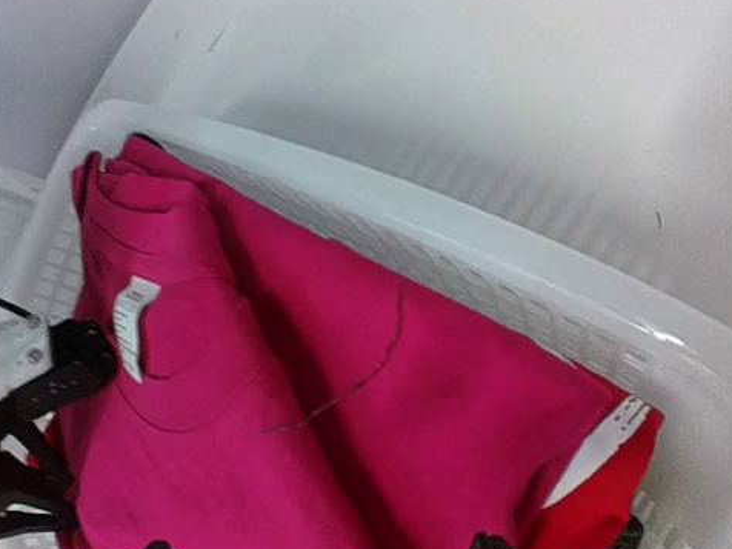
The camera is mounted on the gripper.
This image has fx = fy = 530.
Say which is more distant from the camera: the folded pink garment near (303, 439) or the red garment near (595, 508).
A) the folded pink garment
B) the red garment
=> A) the folded pink garment
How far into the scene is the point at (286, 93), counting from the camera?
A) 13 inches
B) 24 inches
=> A) 13 inches
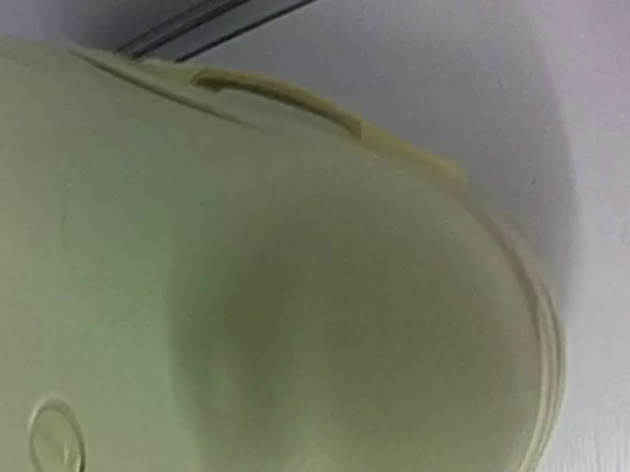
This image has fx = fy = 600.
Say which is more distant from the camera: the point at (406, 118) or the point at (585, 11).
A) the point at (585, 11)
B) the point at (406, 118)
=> B) the point at (406, 118)
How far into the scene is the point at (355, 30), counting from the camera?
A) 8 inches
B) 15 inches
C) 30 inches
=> B) 15 inches
